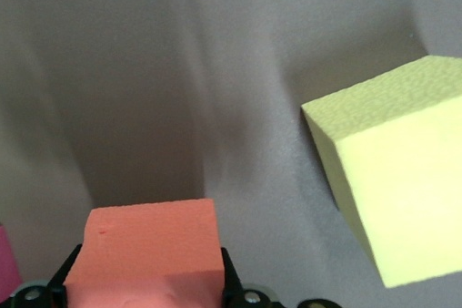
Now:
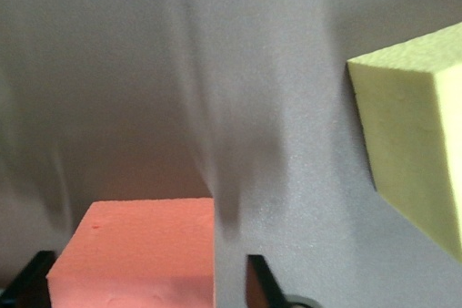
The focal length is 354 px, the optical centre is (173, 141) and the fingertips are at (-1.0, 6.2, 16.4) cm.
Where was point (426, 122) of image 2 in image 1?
[341, 173]
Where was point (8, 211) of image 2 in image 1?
[36, 237]
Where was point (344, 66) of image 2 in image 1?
[299, 109]
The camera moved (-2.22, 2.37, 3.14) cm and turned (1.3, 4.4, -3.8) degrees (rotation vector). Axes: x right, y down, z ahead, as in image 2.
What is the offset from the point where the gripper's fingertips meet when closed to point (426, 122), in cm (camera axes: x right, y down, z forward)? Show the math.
In image 1: (341, 173)
Lens distortion: small
With the camera's turn undone = (341, 173) rotated by (-1.3, -4.4, 3.8) degrees = (307, 190)
Shift in x = 307 - 426 = -119 px
Pixels from centre = 307 - 173 = 134 px
Depth = (focal length * move right - pixels from centre * move ahead) / shift = (354 * (-2.22) - 134 * 3.14) / (-119) = (-785.88 - 420.76) / (-119) = -1206.64 / (-119) = 10.1 cm
Right of the camera = (x - centre x) * depth / focal length = (426 - 173) * 10.1 / 354 = 7.2 cm
Down from the camera = (y - centre y) * depth / focal length = (122 - 141) * 10.1 / 354 = -0.5 cm
From the fingertips = (right, down, depth) - fingertips = (7.2, -0.5, 10.1) - (-1.0, 6.2, 16.4) = (8.2, -6.7, -6.3) cm
Would closing now pinch that exact spot? no
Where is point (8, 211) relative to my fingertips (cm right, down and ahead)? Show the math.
In image 1: (36, 237)
Lens distortion: small
With the camera's turn undone = (36, 237) rotated by (-1.3, -4.4, 3.8) degrees = (-4, 239)
Shift in y = 239 - 211 = 28 px
Pixels from centre = 239 - 141 = 98 px
Depth = (focal length * move down - pixels from centre * move ahead) / shift = (354 * 2.37 - 98 * 3.14) / 28 = (838.98 - 307.72) / 28 = 531.26 / 28 = 19.0 cm
Right of the camera ~ -9.0 cm
Down from the camera ~ 3.8 cm
From the fingertips = (right, down, depth) - fingertips = (-9.0, 3.8, 19.0) - (-1.0, 6.2, 16.4) = (-8.0, -2.4, 2.6) cm
Would closing now pinch that exact spot? no
